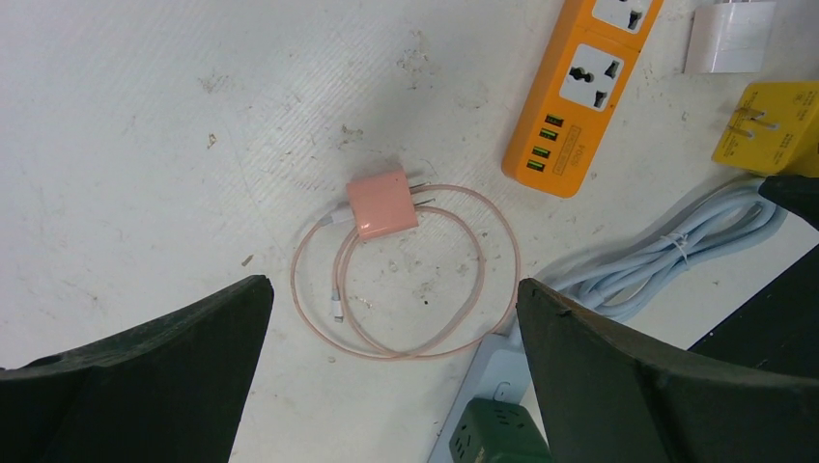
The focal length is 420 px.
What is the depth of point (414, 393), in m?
0.374
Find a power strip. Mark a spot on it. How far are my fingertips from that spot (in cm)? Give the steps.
Where the fingertips would meet: pixel (392, 284), depth ≈ 14.9 cm
Power strip: pixel (604, 26), depth ≈ 25.6 cm
Forward = object depth − fingertip depth = 25.6 − 14.9 = 10.7 cm
Right of the fingertips ≈ 12.7 cm
Down from the fingertips ≈ -14.7 cm
Total distance = √(forward² + right² + down²) = √(10.7² + 12.7² + (-14.7)²) = 22.2 cm
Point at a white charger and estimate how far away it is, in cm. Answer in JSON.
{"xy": [735, 21], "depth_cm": 26.3}
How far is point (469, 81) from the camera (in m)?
0.291
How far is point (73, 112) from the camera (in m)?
0.279
